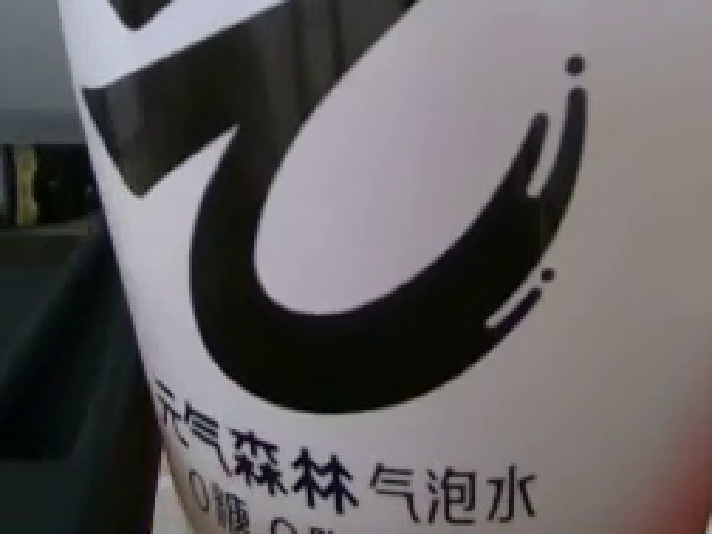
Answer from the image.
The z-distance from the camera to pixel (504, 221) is 0.066 m.
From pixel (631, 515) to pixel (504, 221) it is 0.034 m.
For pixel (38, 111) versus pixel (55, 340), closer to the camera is pixel (55, 340).
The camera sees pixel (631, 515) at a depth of 0.083 m.
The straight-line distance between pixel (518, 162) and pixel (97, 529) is 0.046 m.
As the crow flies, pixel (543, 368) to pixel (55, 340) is 0.050 m.
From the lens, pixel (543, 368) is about 0.072 m away.
